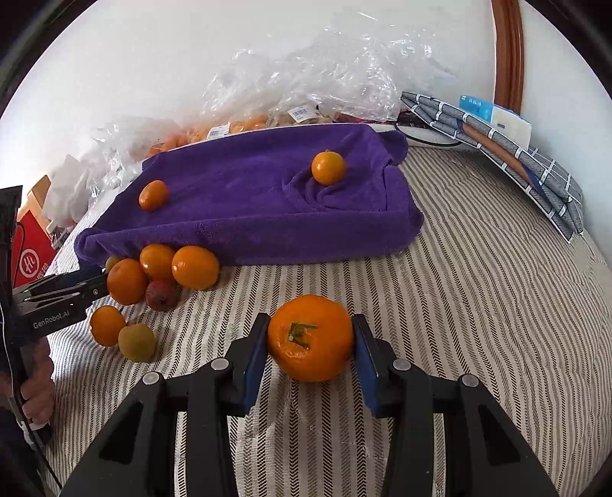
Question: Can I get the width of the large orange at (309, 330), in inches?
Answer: Maybe 1.5 in.

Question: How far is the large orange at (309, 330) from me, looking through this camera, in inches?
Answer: Looks like 3.7 in.

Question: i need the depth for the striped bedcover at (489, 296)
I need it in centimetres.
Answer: I'd say 12.9 cm.

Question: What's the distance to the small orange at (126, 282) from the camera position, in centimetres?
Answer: 14.3 cm, roughly.

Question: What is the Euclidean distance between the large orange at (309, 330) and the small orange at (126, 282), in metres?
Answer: roughly 0.152 m

